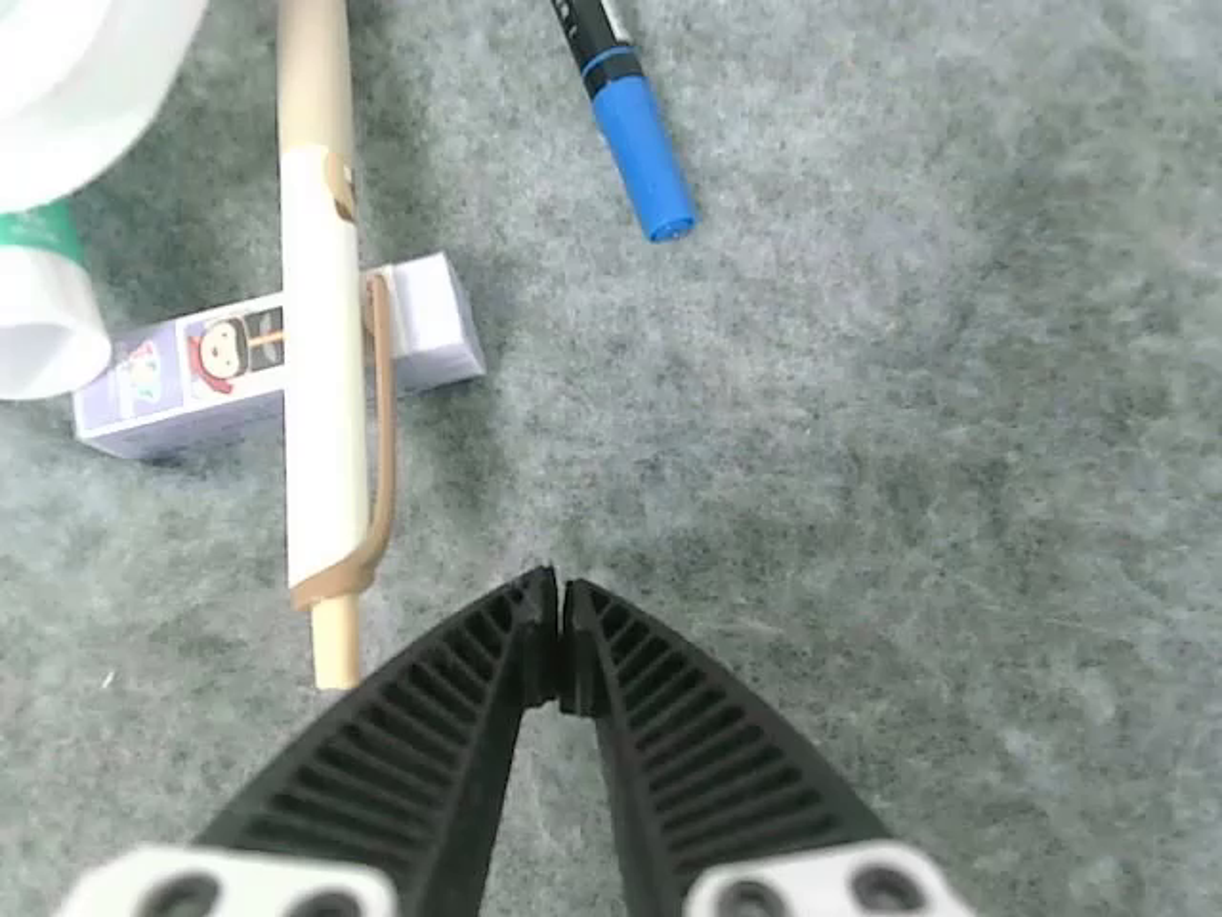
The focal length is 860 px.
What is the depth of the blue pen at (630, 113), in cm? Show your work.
True size ≈ 1.0 cm
Edges: (599, 125), (658, 103)
Size in the image = √((658 − 599)² + (125 − 103)²) = 63 px
Depth = focal length × true size ÷ size in the image = 860 × 1.0 ÷ 63 = 13.7 cm
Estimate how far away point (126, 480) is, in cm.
14.9
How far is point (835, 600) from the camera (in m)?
0.14
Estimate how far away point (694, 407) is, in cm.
14.6
